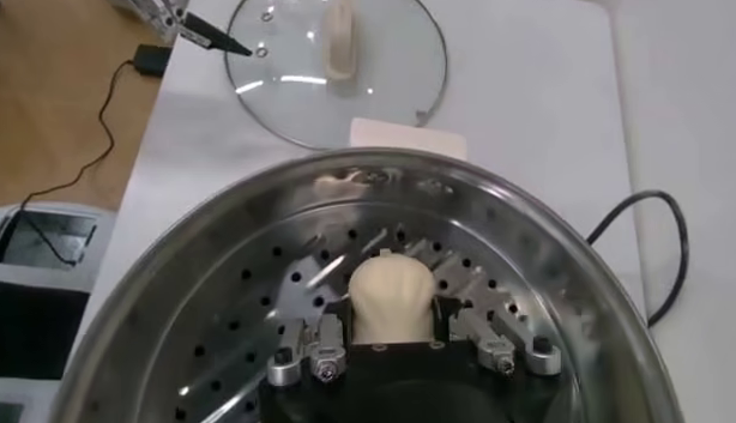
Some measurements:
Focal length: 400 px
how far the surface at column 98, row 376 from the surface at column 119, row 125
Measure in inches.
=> 50.4 inches.
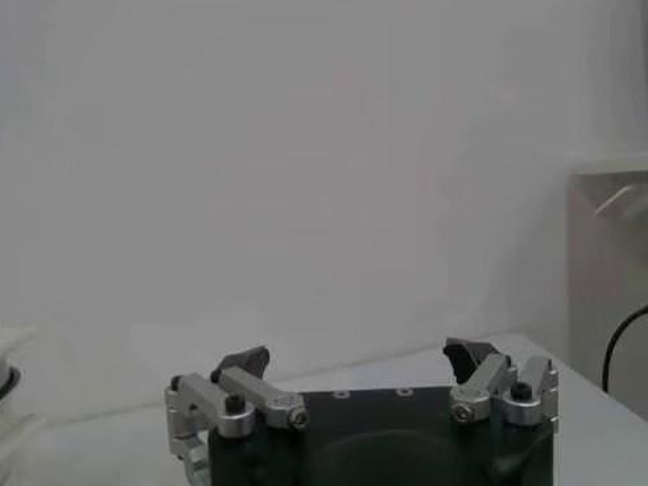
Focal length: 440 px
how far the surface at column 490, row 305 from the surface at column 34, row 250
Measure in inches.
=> 24.8 inches.
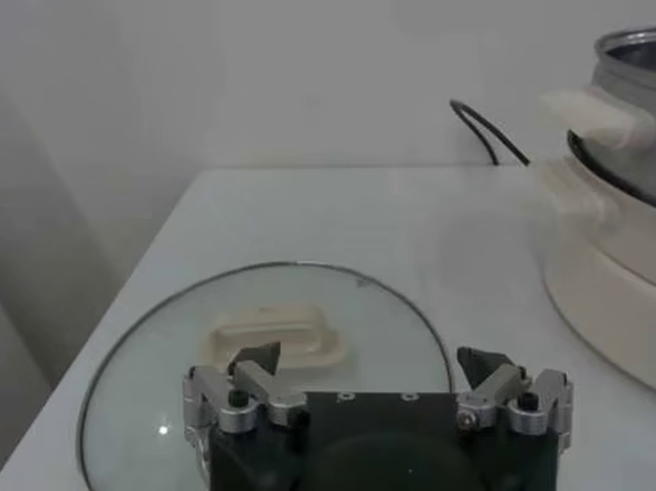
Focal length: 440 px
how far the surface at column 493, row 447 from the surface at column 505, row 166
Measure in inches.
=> 23.3 inches.
